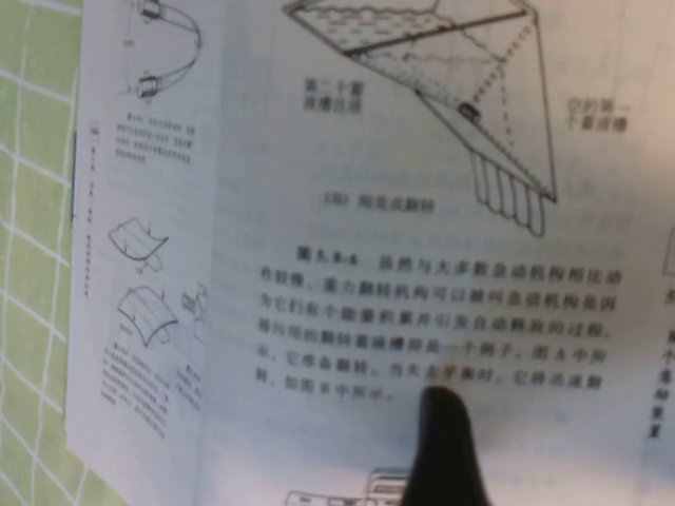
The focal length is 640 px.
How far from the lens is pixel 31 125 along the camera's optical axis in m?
0.290

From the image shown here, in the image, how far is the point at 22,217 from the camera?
1.008 feet

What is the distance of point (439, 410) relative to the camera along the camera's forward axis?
0.348ft

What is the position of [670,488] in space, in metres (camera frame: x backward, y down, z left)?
(-0.127, 0.044, -0.066)

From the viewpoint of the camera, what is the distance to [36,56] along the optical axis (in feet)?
0.917

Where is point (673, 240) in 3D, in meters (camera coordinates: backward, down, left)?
(-0.118, -0.005, -0.062)

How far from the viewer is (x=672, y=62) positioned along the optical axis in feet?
0.368

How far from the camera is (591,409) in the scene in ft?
0.414

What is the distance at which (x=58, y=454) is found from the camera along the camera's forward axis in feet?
1.075

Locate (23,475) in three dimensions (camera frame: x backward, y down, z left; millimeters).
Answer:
(-358, 116, 173)

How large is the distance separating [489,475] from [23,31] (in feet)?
0.893

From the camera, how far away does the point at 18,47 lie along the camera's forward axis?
0.290m

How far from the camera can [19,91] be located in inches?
11.57
